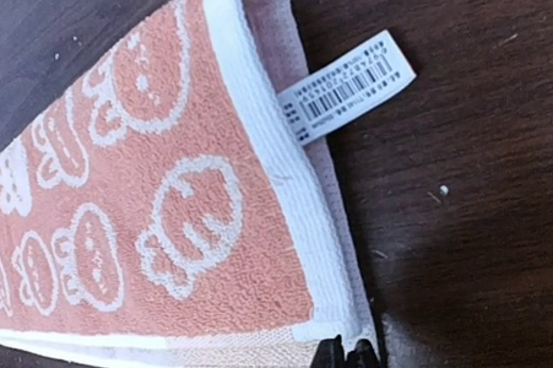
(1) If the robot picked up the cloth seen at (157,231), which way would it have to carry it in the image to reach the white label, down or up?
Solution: up
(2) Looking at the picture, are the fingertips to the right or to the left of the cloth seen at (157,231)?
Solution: right
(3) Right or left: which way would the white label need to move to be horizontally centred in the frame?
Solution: left
